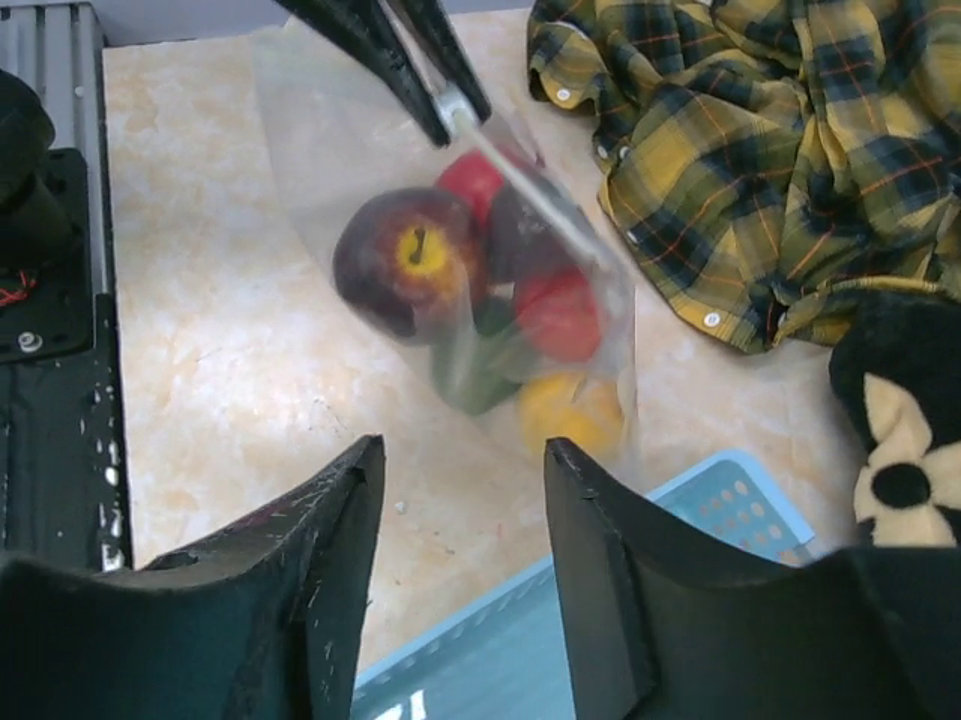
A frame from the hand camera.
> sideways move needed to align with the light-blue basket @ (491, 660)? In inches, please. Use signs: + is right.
+0.4
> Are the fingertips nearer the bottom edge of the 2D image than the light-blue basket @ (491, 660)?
no
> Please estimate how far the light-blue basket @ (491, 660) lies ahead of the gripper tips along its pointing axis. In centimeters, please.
0.8
